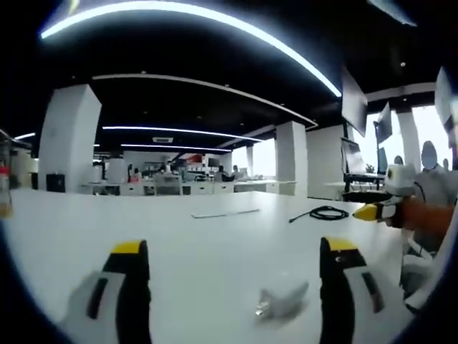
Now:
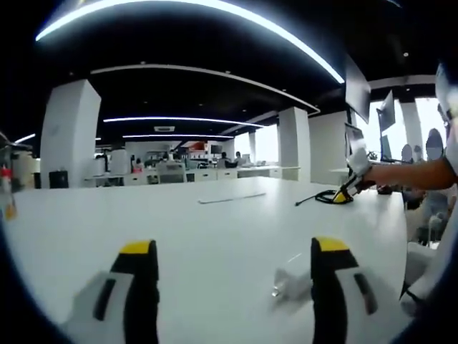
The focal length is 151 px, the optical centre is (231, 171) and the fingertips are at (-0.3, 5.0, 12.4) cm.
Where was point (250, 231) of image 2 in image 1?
[241, 247]
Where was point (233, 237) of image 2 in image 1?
[224, 253]
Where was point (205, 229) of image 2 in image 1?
[197, 244]
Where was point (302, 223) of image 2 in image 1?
[295, 240]
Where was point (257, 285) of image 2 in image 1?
[245, 301]
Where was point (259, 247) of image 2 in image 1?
[249, 264]
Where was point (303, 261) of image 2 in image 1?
[290, 280]
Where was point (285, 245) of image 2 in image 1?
[275, 262]
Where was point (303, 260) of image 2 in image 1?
[290, 279]
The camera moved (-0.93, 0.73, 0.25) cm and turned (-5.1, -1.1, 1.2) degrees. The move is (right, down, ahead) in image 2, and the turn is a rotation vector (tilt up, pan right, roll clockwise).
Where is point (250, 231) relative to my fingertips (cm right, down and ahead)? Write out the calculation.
In image 1: (241, 247)
Lens distortion: small
With the camera's turn undone = (241, 247) rotated by (5.1, 1.1, -1.2) degrees = (245, 231)
Disparity in x = 245 − 250 = -5 px, too small to triangulate
Depth ≈ 30.6 cm
Right of the camera ≈ 4.0 cm
Down from the camera ≈ 12.8 cm
From the fingertips = (right, down, depth) − fingertips = (4.0, 12.8, 30.6) − (-0.3, 5.0, 12.4) = (4.3, 7.8, 18.2) cm
If I closed now, would that point be between the fingertips? no
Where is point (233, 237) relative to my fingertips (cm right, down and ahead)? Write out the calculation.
In image 1: (224, 253)
Lens distortion: too large to triangulate
Depth ≈ 28.1 cm
Right of the camera ≈ 0.4 cm
Down from the camera ≈ 13.2 cm
From the fingertips = (right, down, depth) − fingertips = (0.4, 13.2, 28.1) − (-0.3, 5.0, 12.4) = (0.7, 8.2, 15.7) cm
If I closed now, would that point be between the fingertips? no
